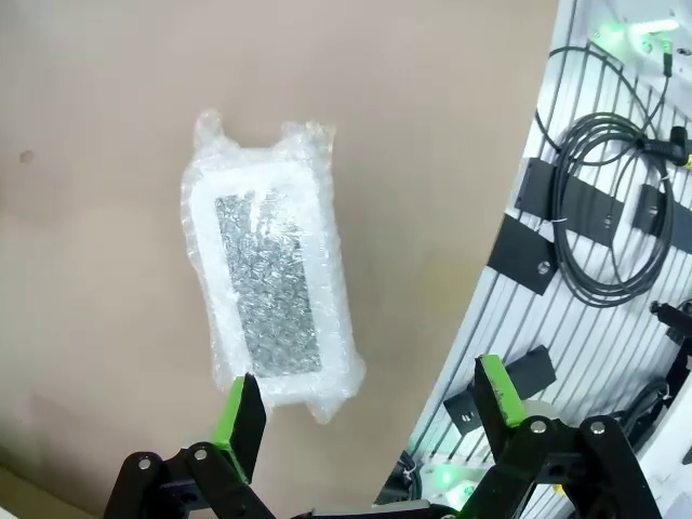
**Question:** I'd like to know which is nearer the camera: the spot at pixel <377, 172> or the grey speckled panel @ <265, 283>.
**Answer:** The grey speckled panel @ <265, 283>.

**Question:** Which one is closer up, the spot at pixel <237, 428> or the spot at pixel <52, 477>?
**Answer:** The spot at pixel <237, 428>.

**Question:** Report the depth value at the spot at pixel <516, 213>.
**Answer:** 39 cm.

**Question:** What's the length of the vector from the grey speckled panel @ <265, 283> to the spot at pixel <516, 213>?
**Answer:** 30 cm.

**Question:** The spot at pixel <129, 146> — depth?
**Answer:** 22 cm.

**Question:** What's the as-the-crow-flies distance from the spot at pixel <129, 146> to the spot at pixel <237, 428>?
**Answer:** 21 cm.

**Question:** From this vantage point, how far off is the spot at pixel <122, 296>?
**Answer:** 25 cm.

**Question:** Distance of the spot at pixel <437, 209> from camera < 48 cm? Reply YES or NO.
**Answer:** YES.

